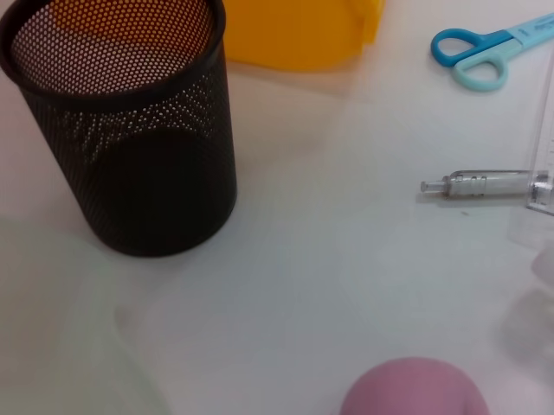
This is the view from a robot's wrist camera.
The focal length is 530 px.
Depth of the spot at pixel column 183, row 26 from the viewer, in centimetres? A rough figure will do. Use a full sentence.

From where the picture was taken, the spot at pixel column 183, row 26 is about 22 cm away.

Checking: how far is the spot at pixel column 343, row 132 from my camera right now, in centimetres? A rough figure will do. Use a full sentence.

The spot at pixel column 343, row 132 is at a depth of 30 cm.

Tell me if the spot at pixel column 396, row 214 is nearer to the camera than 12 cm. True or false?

False

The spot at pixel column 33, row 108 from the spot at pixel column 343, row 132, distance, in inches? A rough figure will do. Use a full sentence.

The Euclidean distance from the spot at pixel column 33, row 108 to the spot at pixel column 343, row 132 measures 7 in.

